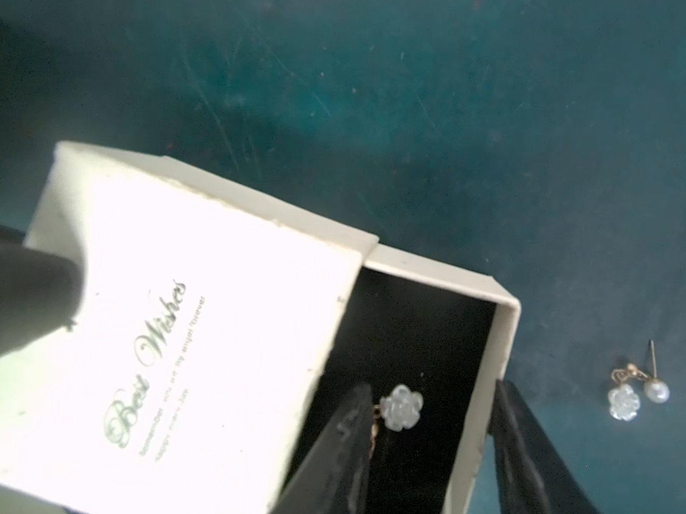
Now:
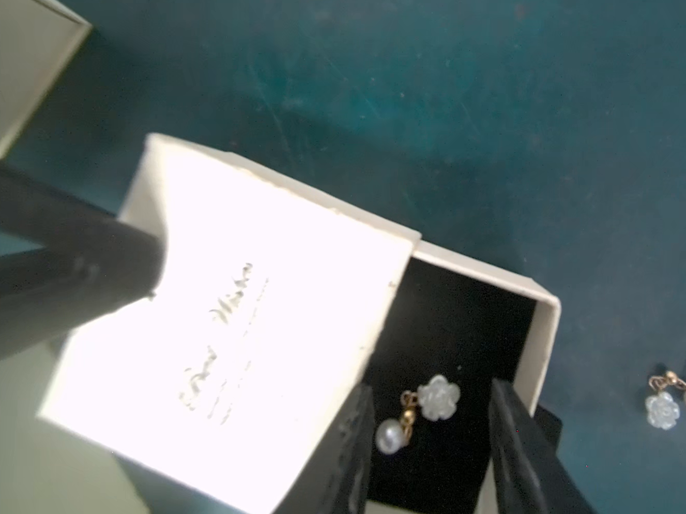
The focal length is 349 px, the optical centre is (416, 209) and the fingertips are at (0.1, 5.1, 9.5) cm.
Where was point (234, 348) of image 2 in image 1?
[168, 376]
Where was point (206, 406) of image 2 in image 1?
[138, 442]
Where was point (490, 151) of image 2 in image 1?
[449, 148]
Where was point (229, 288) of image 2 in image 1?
[159, 311]
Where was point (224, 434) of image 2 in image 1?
[162, 471]
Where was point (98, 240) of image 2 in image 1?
out of view
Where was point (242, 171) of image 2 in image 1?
[168, 182]
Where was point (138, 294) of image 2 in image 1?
[51, 326]
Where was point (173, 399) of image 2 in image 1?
[100, 437]
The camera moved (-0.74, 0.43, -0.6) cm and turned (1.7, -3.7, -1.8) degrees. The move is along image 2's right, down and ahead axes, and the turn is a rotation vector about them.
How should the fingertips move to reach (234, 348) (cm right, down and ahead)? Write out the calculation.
In image 1: (168, 376)
Lens distortion: small
Corrected for the turn = (168, 376) rotated by (-1.7, 3.7, 1.8) degrees = (192, 374)
Shift in x = 192 - 234 = -42 px
Pixels from centre = 192 - 416 = -224 px
Depth = (focal length * move right - pixels from centre * move ahead) / shift = (349 * (-0.74) - (-224) * (-0.6)) / (-42) = (-258.26 - 134.4) / (-42) = -392.66 / (-42) = 9.3 cm
Right of the camera ~ -4.9 cm
Down from the camera ~ 3.5 cm
From the fingertips = (right, down, depth) - fingertips = (-4.9, 3.5, 9.3) - (0.1, 5.1, 9.5) = (-5.0, -1.6, -0.2) cm
Between the fingers? maybe
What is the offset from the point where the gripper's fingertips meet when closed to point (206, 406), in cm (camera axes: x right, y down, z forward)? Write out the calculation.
In image 1: (138, 442)
Lens distortion: small
Corrected for the turn = (138, 442) rotated by (-1.7, 3.7, 1.8) degrees = (161, 437)
Shift in x = 161 - 206 = -45 px
Pixels from centre = 161 - 416 = -255 px
Depth = (focal length * move right - pixels from centre * move ahead) / shift = (349 * (-0.74) - (-255) * (-0.6)) / (-45) = (-258.26 - 153) / (-45) = -411.26 / (-45) = 9.1 cm
Right of the camera ~ -5.5 cm
Down from the camera ~ 4.8 cm
From the fingertips = (right, down, depth) - fingertips = (-5.5, 4.8, 9.1) - (0.1, 5.1, 9.5) = (-5.6, -0.3, -0.4) cm
Between the fingers? no
